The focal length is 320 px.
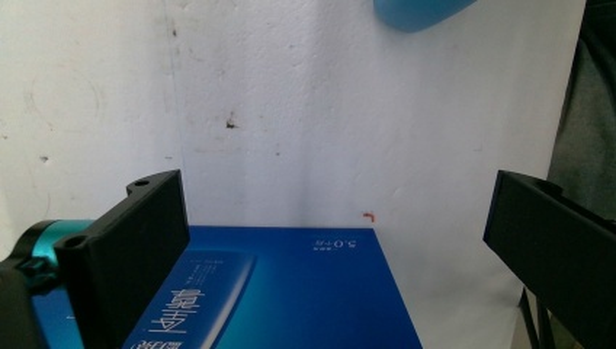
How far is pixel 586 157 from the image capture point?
0.299 m

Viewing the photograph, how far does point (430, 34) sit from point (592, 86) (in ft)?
0.636

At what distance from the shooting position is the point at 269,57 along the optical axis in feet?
0.758

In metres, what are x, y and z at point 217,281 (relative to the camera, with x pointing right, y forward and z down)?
(-0.054, 0.191, 0.066)

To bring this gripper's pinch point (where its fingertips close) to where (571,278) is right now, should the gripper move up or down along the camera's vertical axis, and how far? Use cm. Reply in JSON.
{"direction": "down", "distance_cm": 1.7}

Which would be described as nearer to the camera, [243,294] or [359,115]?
[243,294]

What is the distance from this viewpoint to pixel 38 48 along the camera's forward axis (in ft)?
0.756

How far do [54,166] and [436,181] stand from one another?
312 millimetres

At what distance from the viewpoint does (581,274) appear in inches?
2.64

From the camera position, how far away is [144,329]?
0.153 m

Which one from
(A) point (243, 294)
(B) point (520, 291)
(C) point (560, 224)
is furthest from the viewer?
(B) point (520, 291)

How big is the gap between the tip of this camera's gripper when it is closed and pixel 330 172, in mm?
142

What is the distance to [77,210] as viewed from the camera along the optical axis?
10.40 inches

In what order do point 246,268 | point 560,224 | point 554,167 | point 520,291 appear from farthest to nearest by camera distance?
point 554,167 → point 520,291 → point 246,268 → point 560,224

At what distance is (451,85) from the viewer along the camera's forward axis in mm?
236

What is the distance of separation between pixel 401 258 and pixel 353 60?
170 mm

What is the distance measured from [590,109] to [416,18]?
0.765ft

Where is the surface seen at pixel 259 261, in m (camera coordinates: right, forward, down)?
(-0.032, 0.215, 0.060)

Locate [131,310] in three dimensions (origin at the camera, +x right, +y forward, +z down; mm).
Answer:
(-40, 71, 31)

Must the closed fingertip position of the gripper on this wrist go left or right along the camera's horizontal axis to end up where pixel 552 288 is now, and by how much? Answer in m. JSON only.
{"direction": "right", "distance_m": 0.048}

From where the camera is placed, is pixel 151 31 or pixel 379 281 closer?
pixel 379 281

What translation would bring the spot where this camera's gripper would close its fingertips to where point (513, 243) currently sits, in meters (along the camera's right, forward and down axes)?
(0.047, -0.026, 0.013)

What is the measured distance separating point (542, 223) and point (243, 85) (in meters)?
0.207

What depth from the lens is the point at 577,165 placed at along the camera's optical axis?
302 millimetres

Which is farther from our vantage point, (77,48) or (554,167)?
(554,167)

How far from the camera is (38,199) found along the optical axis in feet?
0.859

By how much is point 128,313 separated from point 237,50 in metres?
0.201
